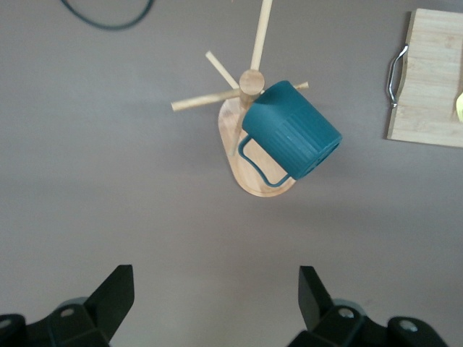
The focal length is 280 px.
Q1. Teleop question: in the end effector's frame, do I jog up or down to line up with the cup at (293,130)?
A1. up

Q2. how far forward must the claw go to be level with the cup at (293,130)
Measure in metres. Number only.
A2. 0.141

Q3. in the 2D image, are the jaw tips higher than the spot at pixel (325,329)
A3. yes

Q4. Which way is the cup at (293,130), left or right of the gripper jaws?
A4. right

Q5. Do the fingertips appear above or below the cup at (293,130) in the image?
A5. below

